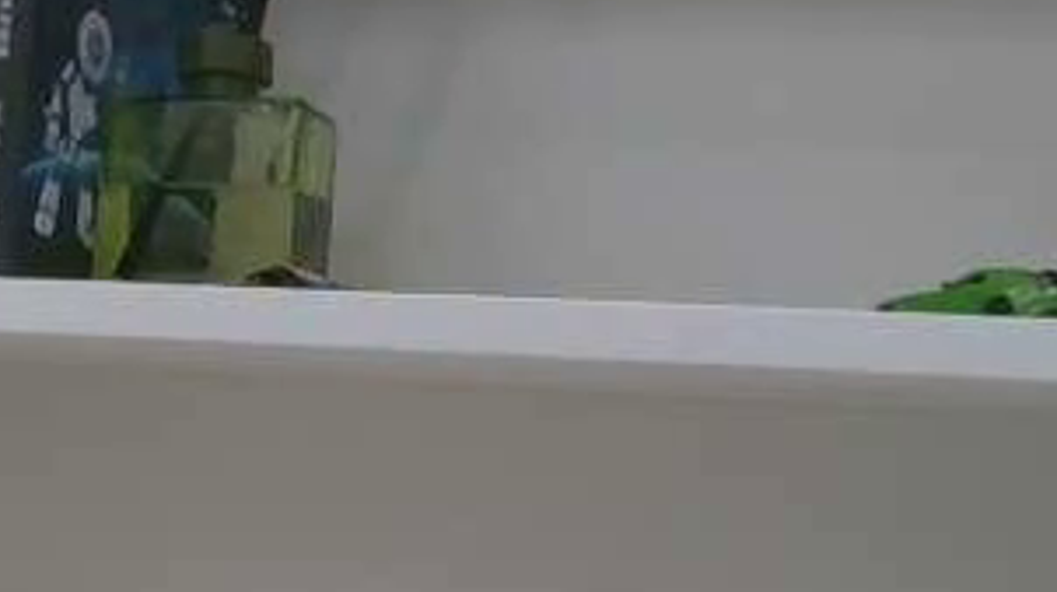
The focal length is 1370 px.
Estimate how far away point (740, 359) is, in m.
0.397
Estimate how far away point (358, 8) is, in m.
0.676
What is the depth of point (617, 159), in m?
0.643
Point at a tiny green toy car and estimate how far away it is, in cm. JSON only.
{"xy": [1048, 285], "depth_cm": 43.8}
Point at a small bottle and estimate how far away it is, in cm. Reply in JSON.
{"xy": [218, 169], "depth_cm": 55.0}
